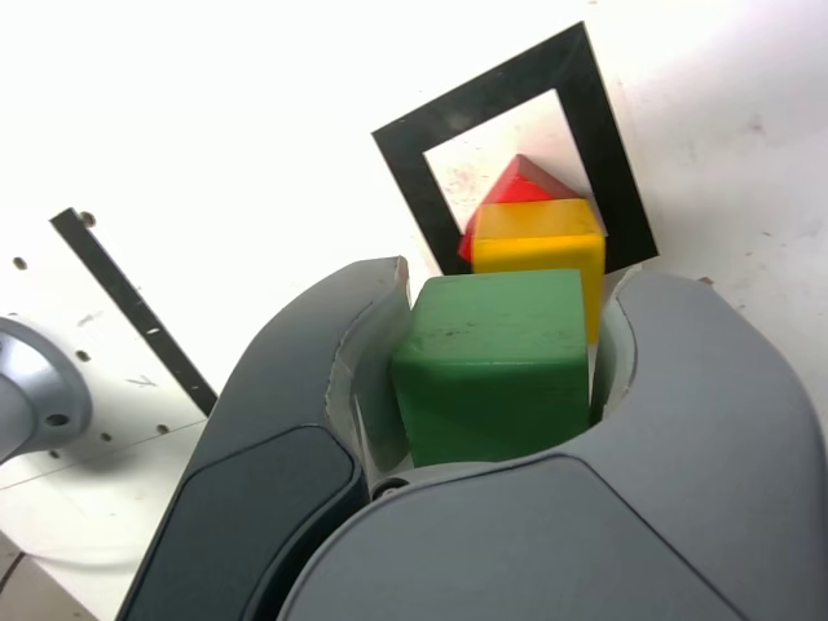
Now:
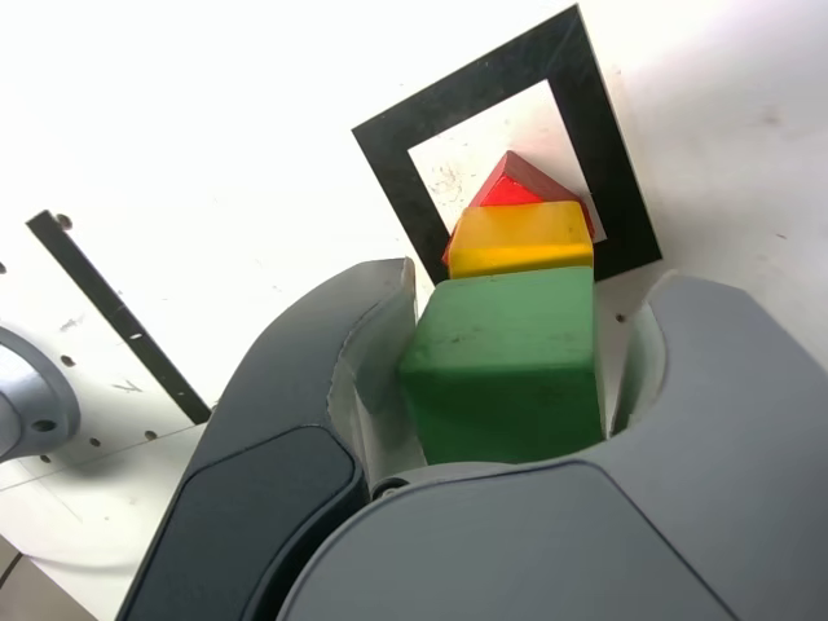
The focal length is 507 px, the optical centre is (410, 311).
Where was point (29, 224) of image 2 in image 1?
[52, 221]
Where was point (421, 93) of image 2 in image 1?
[437, 100]
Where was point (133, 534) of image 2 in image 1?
[139, 531]
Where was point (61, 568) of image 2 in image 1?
[63, 567]
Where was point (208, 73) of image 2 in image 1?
[237, 78]
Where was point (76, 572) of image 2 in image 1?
[79, 571]
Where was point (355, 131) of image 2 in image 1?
[374, 134]
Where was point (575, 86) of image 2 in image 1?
[580, 95]
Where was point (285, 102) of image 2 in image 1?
[309, 107]
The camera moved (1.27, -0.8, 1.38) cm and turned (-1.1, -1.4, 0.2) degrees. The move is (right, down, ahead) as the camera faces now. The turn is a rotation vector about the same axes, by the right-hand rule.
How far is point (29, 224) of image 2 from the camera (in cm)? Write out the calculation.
Same point in image 1: (52, 221)
Lens distortion: small
With the camera's turn undone = (52, 221) rotated by (1.1, 1.4, -0.2) degrees = (69, 214)
Parallax in x = 69 - 29 = 40 px
Pixels from centre = 69 - 410 = -341 px
Depth = (focal length * move right - pixels from centre * move ahead) / parallax = (507 * 1.27 - (-341) * 1.38) / 40 = (643.89 - (-470.58)) / 40 = 1114.47 / 40 = 27.9 cm
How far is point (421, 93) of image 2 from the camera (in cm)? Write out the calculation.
Same point in image 1: (437, 100)
Lens distortion: small
With the camera's turn undone = (437, 100) rotated by (1.1, 1.4, -0.2) degrees = (449, 88)
Parallax in x = 449 - 421 = 28 px
Pixels from centre = 449 - 410 = 39 px
Depth = (focal length * move right - pixels from centre * move ahead) / parallax = (507 * 1.27 - 39 * 1.38) / 28 = (643.89 - 53.82) / 28 = 590.07 / 28 = 21.1 cm
